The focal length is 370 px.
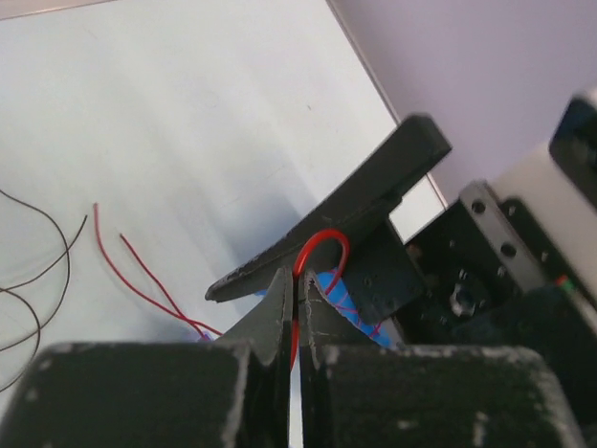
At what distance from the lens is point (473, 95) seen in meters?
0.684

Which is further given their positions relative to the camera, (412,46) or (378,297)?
(412,46)

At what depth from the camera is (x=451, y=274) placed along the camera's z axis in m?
0.174

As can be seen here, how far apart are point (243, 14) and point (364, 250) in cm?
54.7

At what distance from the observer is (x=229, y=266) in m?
0.503

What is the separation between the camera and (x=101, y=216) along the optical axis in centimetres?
43.7

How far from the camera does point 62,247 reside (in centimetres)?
41.1

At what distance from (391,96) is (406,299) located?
2.301 ft

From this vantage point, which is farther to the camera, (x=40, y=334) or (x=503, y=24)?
(x=503, y=24)

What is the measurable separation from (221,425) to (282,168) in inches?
21.92

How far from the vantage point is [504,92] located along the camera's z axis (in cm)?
64.6

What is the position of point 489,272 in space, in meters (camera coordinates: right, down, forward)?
(0.082, 0.021, 0.160)

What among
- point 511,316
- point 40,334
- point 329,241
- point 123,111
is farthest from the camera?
point 123,111

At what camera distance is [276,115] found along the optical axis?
0.592 meters

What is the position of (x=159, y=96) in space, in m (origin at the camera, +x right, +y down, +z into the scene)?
(-0.187, -0.172, 0.503)

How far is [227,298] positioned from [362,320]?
0.251 feet

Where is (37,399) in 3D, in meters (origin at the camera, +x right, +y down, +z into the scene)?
(-0.021, 0.014, 0.030)

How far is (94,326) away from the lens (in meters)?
0.410

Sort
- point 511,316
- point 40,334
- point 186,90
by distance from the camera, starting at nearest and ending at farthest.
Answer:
point 511,316, point 40,334, point 186,90

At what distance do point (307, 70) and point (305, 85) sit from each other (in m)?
0.031

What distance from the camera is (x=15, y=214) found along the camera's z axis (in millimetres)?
396

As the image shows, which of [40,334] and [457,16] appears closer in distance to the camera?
[40,334]

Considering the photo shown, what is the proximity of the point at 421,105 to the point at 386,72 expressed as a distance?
10.2 centimetres
